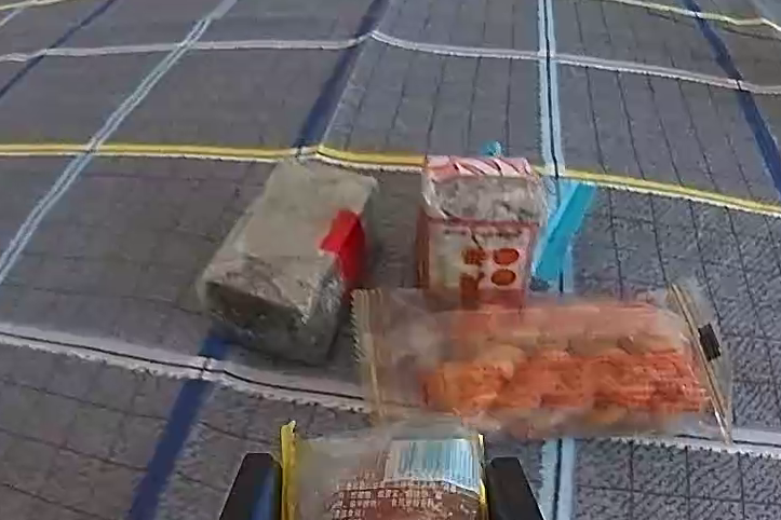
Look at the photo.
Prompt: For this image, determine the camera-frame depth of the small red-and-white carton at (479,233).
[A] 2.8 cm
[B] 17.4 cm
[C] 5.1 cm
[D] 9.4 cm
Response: B

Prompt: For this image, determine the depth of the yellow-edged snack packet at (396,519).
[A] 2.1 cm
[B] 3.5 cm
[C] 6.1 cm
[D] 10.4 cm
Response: D

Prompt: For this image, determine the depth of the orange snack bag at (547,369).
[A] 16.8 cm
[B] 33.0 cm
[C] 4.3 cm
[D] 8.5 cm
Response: A

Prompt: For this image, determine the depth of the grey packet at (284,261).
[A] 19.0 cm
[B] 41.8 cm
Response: A

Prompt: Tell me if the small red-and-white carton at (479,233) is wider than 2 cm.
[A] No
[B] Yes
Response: B

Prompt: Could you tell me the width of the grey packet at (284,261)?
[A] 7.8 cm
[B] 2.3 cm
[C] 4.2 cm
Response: C

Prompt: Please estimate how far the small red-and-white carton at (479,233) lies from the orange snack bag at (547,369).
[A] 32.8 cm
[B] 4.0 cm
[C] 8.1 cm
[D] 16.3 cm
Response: B

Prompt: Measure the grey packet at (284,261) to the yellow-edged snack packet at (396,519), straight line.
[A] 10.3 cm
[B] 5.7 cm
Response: A

